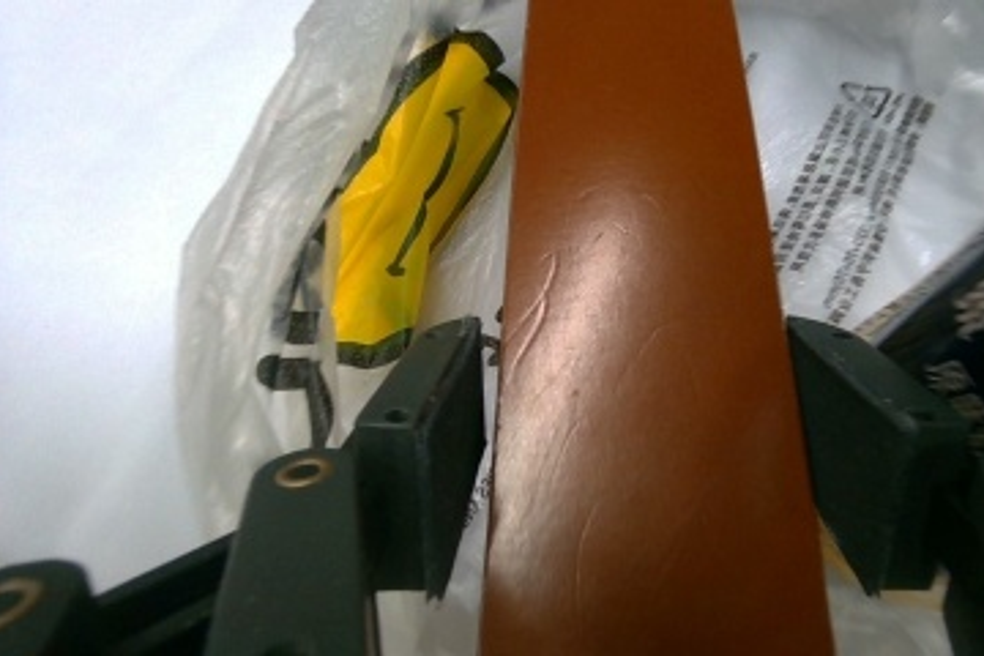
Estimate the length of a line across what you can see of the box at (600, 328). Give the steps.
Physical size ≈ 4.1 cm
Edges: (501, 328), (783, 328)
Apparent size = 783 − 501 = 282 px
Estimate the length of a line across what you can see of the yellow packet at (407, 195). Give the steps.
Physical size ≈ 2.9 cm
Edges: (356, 171), (455, 218)
Apparent size = √((455 − 356)² + (218 − 171)²) = 110 px
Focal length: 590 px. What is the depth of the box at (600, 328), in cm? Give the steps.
Distance = focal length × physical size ÷ apparent size = 590 × 4.1 ÷ 282 = 8.6 cm
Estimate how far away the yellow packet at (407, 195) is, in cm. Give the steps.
Distance = focal length × physical size ÷ apparent size = 590 × 2.9 ÷ 110 = 15.6 cm
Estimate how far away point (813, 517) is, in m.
0.08
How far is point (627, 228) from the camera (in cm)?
9.4
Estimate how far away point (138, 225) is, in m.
0.18
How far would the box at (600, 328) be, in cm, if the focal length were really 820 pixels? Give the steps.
Distance = focal length × physical size ÷ apparent size = 820 × 4.1 ÷ 282 = 11.9 cm
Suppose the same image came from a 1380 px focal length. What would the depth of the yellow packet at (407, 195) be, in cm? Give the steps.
Distance = focal length × physical size ÷ apparent size = 1380 × 2.9 ÷ 110 = 36.4 cm
